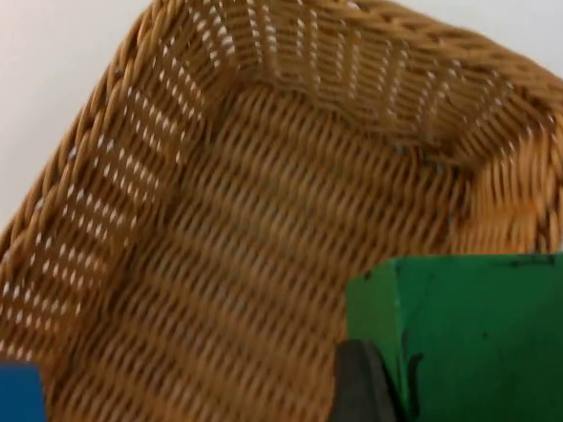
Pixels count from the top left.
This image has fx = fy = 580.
I'd like the distance from the camera to the spot at <398, 116>. (in inches) No need to be exact. Reply in plain English. -> Somewhere near 11 inches.
I'd like the distance from the camera to the spot at <22, 320>. (in inches) No need to be exact. Reply in plain English. -> Somewhere near 10 inches.
I'd like the distance from the camera to the spot at <95, 32>. (in inches) No need to be exact. Reply in plain English. -> Somewhere near 13 inches.
I'd like the distance from the camera to the spot at <260, 50>. (in inches) No need to be exact. Reply in plain English. -> Somewhere near 11 inches.
I'd like the distance from the camera to the spot at <303, 366>. (in inches) No need to be exact. Reply in plain English. -> Somewhere near 11 inches.
I'd like the distance from the camera to the spot at <365, 256>. (in inches) No need to be exact. Reply in plain English. -> Somewhere near 11 inches.
If I'm looking through this camera, how far away is the spot at <38, 137> in inches? No need to be exact. Reply in plain English. -> The camera is 13 inches from the spot at <38, 137>.
dist the spot at <38, 137> to the spot at <22, 320> in inches? No need to be exact. Reply in plain English. -> About 5 inches apart.
